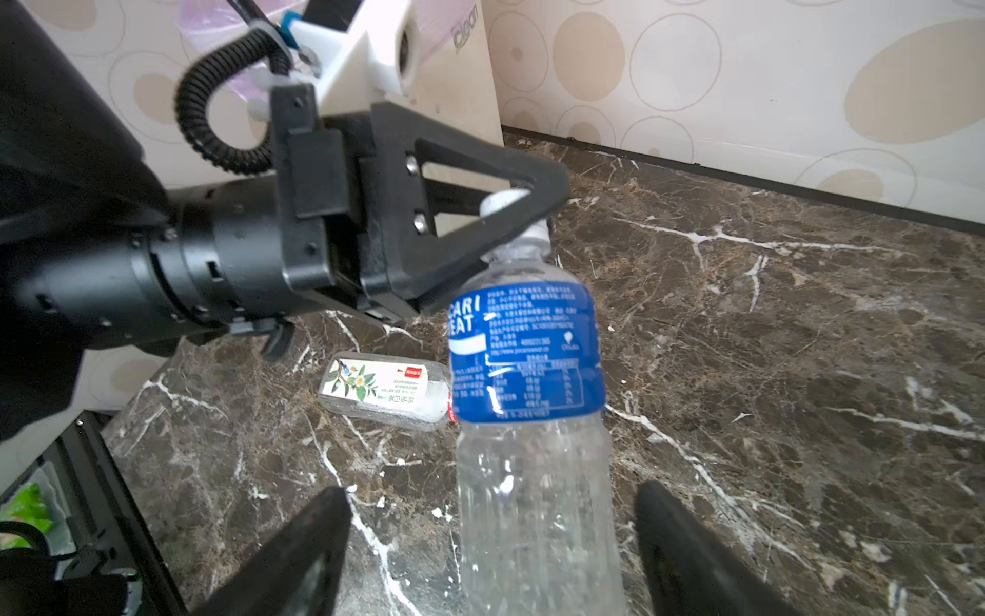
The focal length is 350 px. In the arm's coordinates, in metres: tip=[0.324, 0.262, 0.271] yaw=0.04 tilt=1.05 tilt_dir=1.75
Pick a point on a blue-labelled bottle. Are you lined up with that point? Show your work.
Blue-labelled bottle: pixel (524, 352)
Spot straight below the gripper: (561, 528)
Offset right in the image ~ 0.013 m (measured in the arm's xy plane; from this camera angle, the point appears left of the landing spot)
Offset up in the image ~ 0.041 m
Image right, in the arm's axes = (cos(yaw), sin(yaw)) = (cos(0.04), sin(0.04)) = (0.999, 0.040)
Image up, in the arm's axes = (-sin(yaw), cos(yaw)) = (-0.040, 0.999)
Move = offset right * image right + offset up * image up = 0.013 * (0.999, 0.040) + 0.041 * (-0.040, 0.999) = (0.011, 0.041) m
Target = tip + move = (0.324, 0.262) + (0.011, 0.041) = (0.335, 0.303) m
Distance to move = sqrt(0.011**2 + 0.041**2) = 0.042 m
Lined up (within 0.02 m)? 0.042 >= 0.02, so no
